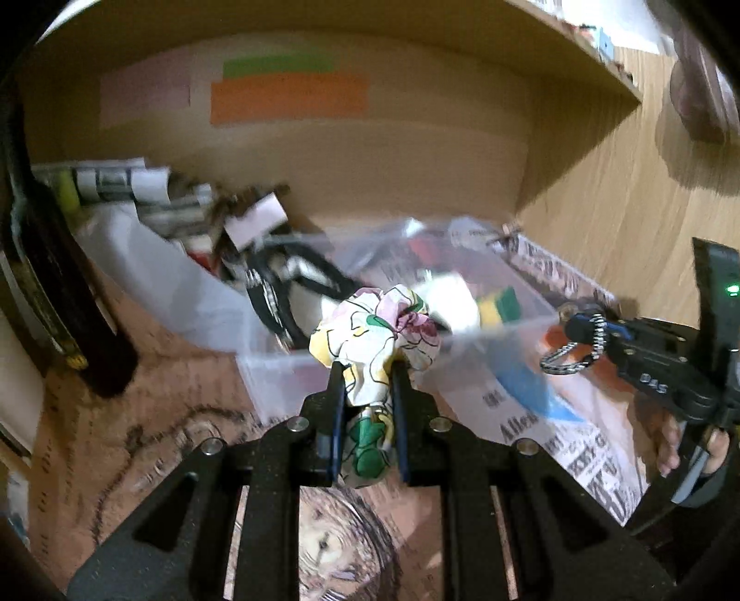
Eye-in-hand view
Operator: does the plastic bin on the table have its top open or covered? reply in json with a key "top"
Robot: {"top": "open"}
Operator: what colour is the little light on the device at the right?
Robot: green
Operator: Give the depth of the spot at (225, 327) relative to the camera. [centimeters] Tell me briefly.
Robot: Roughly 26.6cm from the viewpoint.
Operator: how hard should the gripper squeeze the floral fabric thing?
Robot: gently, it's soft fabric
